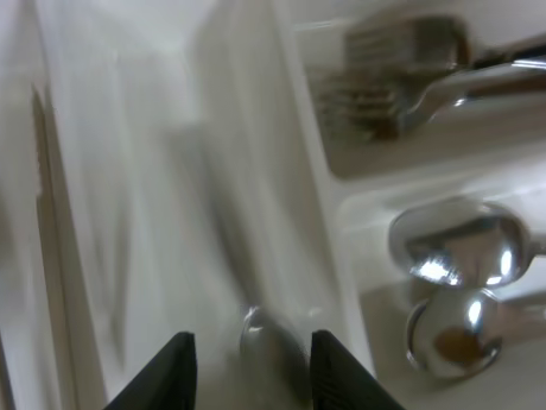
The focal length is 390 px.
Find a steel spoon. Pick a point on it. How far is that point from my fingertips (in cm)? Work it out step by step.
Where the fingertips would meet: at (252, 351), depth ≈ 9.5 cm
Steel spoon: at (462, 244), depth ≈ 18.5 cm
Ahead = object depth - fingertip depth = 18.5 - 9.5 = 9.0 cm
Right of the fingertips ≈ 10.0 cm
Down from the fingertips ≈ -2.0 cm
Total distance = √(ahead² + right² + down²) = √(9.0² + 10.0² + (-2.0)²) = 13.6 cm
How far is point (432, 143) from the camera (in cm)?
19.2
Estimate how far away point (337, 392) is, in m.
0.07
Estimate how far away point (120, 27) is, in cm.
16.6
